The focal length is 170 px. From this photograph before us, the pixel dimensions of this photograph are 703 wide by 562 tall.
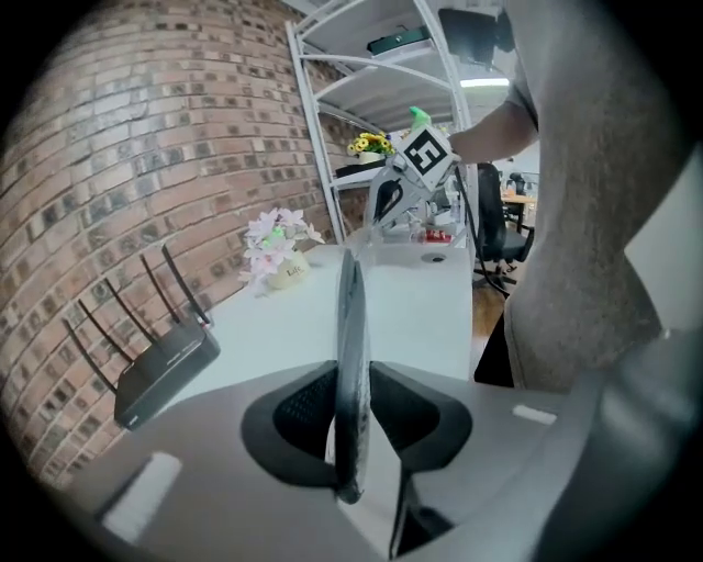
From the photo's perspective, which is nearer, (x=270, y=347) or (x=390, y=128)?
(x=270, y=347)

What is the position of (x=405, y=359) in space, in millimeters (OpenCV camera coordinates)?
(70, 101, 189)

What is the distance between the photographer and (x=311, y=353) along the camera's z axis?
0.227m

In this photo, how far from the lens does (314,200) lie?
699mm

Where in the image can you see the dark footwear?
(349, 319)

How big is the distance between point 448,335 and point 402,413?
17.4 cm

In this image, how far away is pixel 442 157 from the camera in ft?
0.596

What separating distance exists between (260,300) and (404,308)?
1.138 ft

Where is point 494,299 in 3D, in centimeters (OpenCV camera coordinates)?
(128.3, 17.6, 118.2)

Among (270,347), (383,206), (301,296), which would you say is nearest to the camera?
(270,347)

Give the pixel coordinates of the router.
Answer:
(165, 369)

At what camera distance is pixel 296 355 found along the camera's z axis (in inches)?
9.01

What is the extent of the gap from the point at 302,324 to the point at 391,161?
0.328 metres

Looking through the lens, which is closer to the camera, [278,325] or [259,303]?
[278,325]

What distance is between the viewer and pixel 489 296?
1223mm

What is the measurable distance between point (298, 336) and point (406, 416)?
23.0 centimetres

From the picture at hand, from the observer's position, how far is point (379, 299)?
310 millimetres

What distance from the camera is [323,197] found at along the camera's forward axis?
0.738m

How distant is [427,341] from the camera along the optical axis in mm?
203
